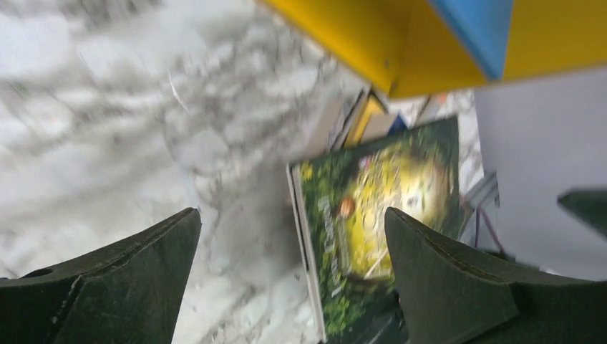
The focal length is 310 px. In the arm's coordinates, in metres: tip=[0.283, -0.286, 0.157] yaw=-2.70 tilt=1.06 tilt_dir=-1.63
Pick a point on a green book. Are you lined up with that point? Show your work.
Green book: pixel (372, 215)
Where the gripper would land if lowered vertically: (185, 198)
Error right in the picture ≈ 0.126 m
Error up in the picture ≈ -0.016 m
Picture right, in the arm's axes = (cos(yaw), sin(yaw)) = (cos(-2.70), sin(-2.70)) = (-0.904, -0.427)
Picture up, in the arm's axes = (-sin(yaw), cos(yaw)) = (0.427, -0.904)
Move = error right · picture right + error up · picture up = 0.126 · (-0.904, -0.427) + (-0.016) · (0.427, -0.904) = (-0.121, -0.039) m
Goal = tip + move = (0.283, -0.286) + (-0.121, -0.039) = (0.162, -0.325) m
Length of the move = √((-0.121)² + (-0.039)²) = 0.127 m
Lined up (within 0.02 m)? 0.127 ≥ 0.02, so no
